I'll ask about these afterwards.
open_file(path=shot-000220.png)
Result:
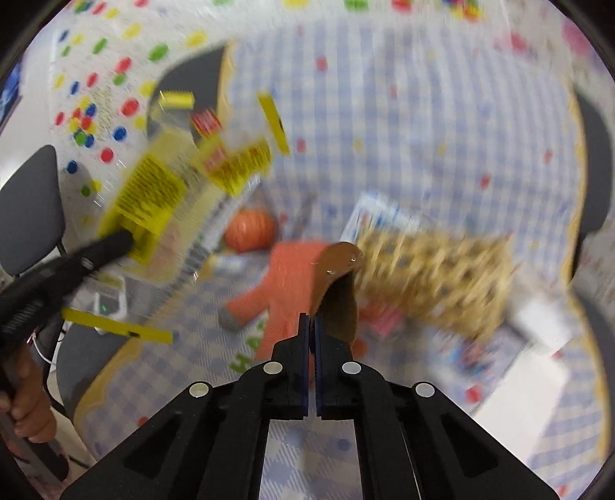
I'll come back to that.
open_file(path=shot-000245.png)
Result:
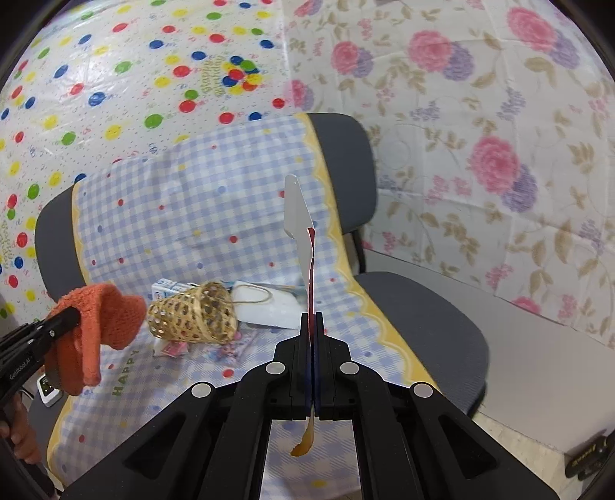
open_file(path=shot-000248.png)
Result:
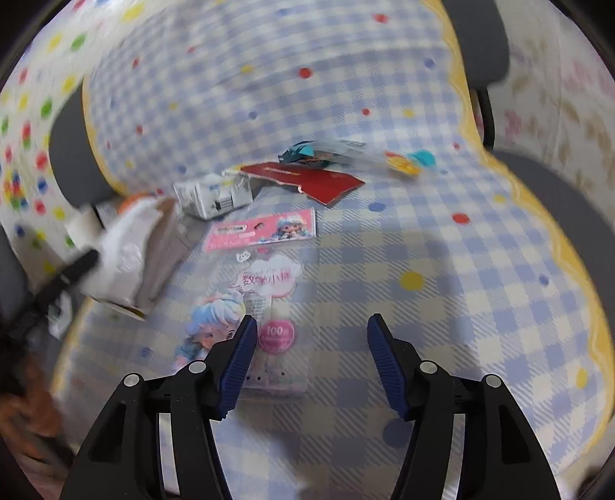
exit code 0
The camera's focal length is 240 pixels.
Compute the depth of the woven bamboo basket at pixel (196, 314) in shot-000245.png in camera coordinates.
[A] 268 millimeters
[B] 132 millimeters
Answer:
A
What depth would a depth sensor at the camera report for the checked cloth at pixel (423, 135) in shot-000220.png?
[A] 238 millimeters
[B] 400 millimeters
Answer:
A
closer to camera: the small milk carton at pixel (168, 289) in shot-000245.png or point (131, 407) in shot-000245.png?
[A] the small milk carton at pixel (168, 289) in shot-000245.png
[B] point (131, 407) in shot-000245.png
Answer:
B
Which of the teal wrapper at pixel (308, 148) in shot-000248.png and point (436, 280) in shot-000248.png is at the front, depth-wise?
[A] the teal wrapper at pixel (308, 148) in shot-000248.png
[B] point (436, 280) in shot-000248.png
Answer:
B
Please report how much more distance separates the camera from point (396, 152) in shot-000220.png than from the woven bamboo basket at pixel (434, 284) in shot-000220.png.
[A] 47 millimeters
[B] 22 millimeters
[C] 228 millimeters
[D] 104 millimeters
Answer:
D
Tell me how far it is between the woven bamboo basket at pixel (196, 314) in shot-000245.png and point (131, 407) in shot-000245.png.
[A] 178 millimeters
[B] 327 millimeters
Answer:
A
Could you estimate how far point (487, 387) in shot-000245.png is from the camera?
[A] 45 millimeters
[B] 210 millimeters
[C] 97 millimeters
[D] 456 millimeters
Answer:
D
